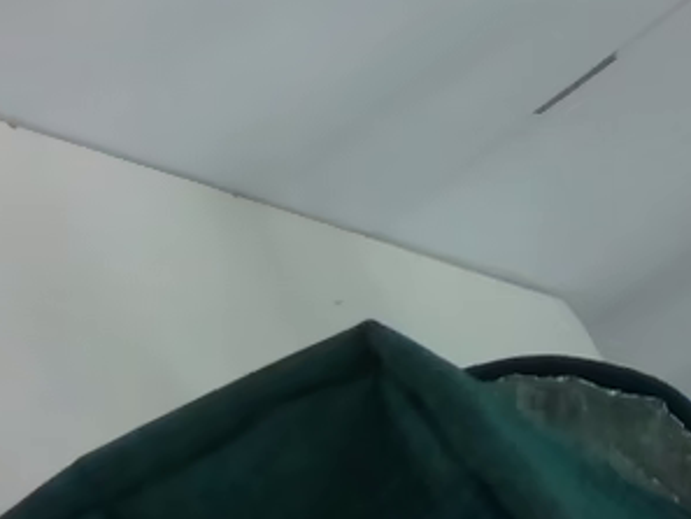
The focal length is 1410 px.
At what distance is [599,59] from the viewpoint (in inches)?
25.00

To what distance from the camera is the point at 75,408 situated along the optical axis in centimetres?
43.8

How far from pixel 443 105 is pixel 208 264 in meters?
0.130

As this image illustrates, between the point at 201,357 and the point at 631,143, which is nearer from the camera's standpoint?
the point at 201,357

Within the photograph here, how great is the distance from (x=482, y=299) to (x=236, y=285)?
25.3 centimetres

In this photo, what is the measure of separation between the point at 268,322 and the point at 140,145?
0.287 ft

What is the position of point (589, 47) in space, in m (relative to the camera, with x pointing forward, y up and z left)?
(0.620, 0.090, -0.105)

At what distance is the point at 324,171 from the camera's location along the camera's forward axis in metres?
0.623

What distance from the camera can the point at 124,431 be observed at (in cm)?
45.4

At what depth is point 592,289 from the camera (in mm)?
903

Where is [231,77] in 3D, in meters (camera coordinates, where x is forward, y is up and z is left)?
(0.530, 0.066, 0.042)

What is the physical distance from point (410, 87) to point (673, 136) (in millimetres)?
208

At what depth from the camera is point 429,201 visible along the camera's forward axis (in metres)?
0.692

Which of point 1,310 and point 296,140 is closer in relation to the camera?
point 1,310

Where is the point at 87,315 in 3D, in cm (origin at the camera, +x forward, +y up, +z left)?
(47.2, -1.9, 8.6)

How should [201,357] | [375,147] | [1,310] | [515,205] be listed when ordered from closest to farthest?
[1,310]
[201,357]
[375,147]
[515,205]

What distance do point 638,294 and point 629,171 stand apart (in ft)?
0.684

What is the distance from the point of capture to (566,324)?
0.889 m

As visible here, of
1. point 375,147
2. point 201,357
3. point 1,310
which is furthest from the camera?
point 375,147

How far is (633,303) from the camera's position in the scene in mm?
964

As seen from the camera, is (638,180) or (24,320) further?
(638,180)

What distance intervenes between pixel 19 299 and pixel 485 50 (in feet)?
0.765

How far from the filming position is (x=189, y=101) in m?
0.533
